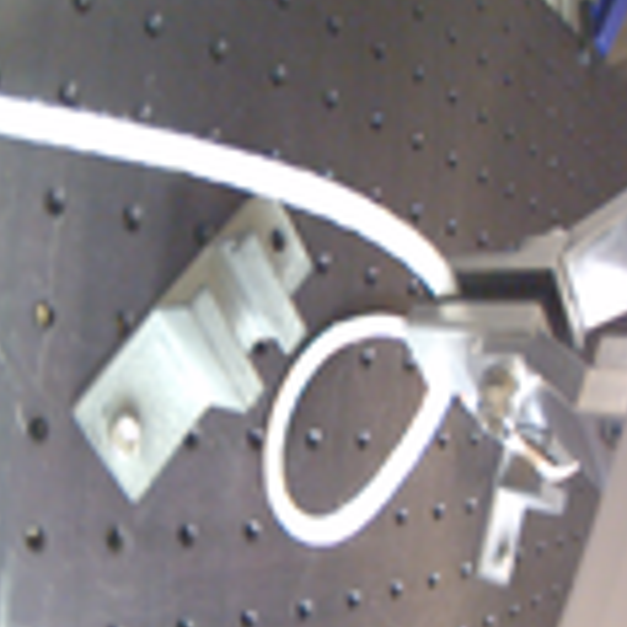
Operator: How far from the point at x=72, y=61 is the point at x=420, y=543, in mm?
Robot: Around 200 mm.
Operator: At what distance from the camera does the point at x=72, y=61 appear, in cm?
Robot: Around 15.6 cm.
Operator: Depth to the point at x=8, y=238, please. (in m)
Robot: Around 0.145 m.
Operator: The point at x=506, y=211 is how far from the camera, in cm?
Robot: Around 28.8 cm.
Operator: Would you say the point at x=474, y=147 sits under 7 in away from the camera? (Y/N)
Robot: N.
